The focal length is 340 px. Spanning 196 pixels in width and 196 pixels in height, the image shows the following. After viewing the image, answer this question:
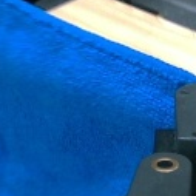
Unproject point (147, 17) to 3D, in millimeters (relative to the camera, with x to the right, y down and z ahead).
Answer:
(96, -156, 643)

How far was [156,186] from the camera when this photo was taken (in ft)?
0.20

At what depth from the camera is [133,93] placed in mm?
118

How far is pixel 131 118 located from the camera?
12.2cm

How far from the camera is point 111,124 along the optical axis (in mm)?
134

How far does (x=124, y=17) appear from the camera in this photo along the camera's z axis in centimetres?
65.4

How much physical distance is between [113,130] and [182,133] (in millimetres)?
61

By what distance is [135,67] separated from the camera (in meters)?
0.12

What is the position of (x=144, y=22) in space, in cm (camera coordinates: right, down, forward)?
(8.8, -14.4, 63.2)

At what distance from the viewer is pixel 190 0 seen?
182.4 cm

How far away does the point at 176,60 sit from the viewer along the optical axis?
1.737 feet

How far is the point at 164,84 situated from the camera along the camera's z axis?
0.355 ft

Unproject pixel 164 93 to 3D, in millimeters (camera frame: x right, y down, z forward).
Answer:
(22, -2, 109)
